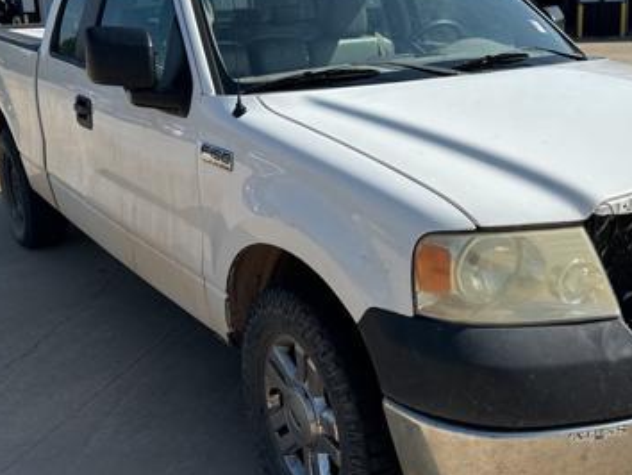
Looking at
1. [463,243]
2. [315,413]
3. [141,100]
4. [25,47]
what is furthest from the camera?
[25,47]

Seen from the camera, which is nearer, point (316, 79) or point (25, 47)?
point (316, 79)

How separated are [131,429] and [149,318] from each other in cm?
113

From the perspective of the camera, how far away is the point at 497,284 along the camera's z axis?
204 cm

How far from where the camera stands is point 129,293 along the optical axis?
4.98 metres

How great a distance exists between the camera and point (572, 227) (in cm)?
203

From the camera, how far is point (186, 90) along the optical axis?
10.1 feet

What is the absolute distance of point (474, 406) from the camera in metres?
2.01

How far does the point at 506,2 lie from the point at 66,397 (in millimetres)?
2570

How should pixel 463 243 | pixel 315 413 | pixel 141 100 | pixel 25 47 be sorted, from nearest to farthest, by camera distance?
pixel 463 243 < pixel 315 413 < pixel 141 100 < pixel 25 47

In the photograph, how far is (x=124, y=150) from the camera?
365 centimetres

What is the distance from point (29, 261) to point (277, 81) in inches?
124

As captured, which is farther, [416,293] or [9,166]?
[9,166]

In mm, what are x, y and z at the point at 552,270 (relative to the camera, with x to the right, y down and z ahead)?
(558, 79, 2035)

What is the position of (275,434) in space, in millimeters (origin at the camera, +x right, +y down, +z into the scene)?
(-123, 622, 2836)

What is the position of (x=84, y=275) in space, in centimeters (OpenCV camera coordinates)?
(-133, 22, 530)

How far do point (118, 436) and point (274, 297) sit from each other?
1.19m

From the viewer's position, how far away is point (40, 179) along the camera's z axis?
5067mm

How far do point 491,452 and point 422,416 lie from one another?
7.3 inches

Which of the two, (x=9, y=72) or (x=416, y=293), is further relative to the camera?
(x=9, y=72)

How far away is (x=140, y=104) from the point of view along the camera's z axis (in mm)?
3224

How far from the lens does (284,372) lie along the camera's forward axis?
2.70 m

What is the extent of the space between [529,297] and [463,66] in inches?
55.2
